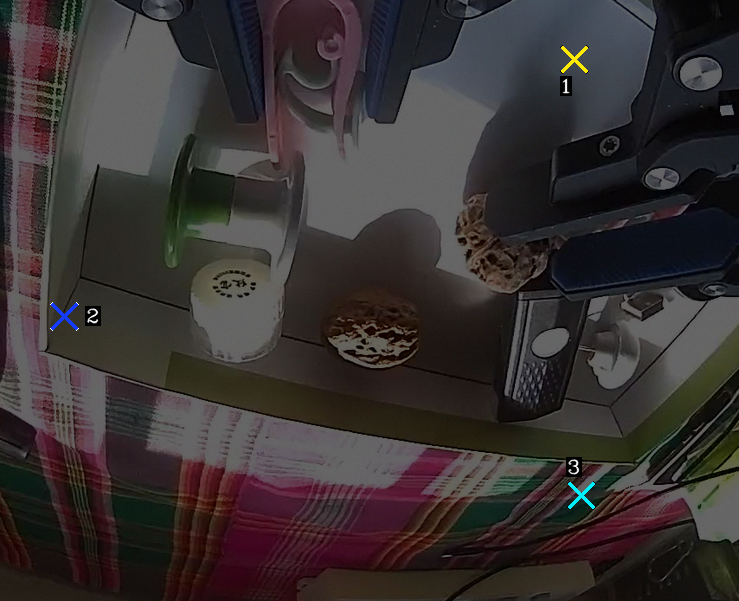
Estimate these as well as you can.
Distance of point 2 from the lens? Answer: ~141 mm
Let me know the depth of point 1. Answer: ~129 mm
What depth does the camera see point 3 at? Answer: ~311 mm
